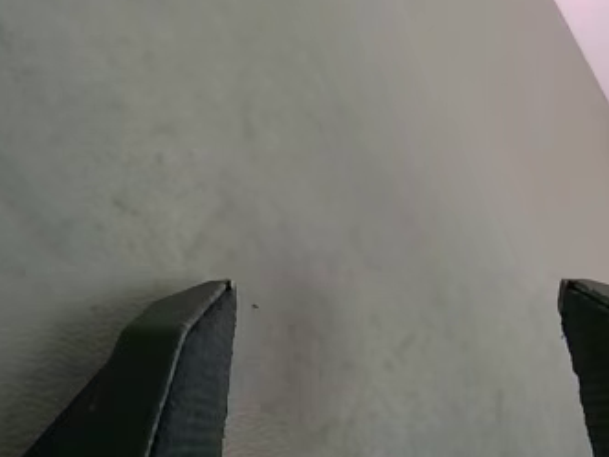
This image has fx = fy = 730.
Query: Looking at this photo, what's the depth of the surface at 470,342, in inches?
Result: Close to 8.1 inches.
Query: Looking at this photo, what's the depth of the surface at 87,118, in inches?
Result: Close to 4.4 inches.
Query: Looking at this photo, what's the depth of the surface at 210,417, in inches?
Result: Close to 3.5 inches.
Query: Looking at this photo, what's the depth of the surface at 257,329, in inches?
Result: Close to 5.0 inches.
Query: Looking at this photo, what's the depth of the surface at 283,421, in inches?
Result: Close to 4.8 inches.
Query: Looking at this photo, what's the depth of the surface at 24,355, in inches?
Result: Close to 3.4 inches.
